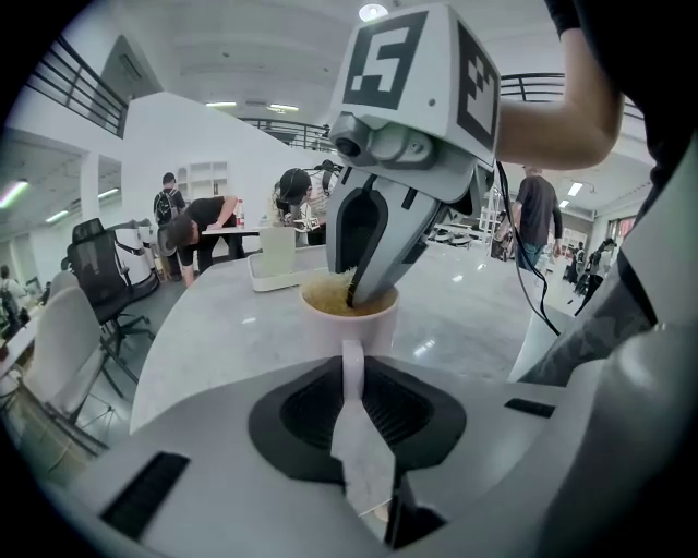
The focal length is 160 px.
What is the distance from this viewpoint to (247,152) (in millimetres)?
2201

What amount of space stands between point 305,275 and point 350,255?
0.724 feet

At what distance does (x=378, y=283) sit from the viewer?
0.126 m

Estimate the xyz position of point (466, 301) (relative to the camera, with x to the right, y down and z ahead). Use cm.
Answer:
(23.9, 4.9, 30.0)

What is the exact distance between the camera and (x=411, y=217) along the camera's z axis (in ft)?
0.353

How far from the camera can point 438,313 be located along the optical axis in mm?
265

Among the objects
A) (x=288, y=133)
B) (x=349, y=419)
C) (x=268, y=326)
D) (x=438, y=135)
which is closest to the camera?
(x=438, y=135)

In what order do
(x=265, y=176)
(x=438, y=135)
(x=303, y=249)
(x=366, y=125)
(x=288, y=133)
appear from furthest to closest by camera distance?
1. (x=288, y=133)
2. (x=265, y=176)
3. (x=303, y=249)
4. (x=366, y=125)
5. (x=438, y=135)

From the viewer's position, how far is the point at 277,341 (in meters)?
0.198

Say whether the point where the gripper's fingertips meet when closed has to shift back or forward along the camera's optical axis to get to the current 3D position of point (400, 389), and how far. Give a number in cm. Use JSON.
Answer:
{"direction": "back", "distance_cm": 5.6}

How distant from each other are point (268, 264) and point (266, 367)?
0.790 ft

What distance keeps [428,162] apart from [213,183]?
11.284ft

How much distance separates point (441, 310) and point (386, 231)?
0.227 metres

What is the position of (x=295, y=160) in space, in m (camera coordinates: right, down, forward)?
(-1.109, -2.327, 2.771)

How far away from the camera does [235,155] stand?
6.903ft

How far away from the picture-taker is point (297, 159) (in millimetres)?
2789

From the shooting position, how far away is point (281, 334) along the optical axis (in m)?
0.211

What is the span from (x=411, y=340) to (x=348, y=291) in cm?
13.1

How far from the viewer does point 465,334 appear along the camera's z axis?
0.215m

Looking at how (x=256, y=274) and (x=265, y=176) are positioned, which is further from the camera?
(x=265, y=176)

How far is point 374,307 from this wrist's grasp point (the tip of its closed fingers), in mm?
44

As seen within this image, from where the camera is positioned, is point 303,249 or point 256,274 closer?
point 256,274

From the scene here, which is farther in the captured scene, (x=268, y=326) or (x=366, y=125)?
(x=268, y=326)

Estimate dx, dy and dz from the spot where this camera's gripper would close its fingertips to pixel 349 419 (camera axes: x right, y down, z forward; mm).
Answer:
(-9, 69, 7)

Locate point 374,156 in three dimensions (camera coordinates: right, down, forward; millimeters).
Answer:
(17, -87, 102)

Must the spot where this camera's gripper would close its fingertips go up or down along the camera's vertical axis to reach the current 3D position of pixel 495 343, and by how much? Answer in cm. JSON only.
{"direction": "down", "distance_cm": 4.5}

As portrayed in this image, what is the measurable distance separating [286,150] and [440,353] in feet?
12.407
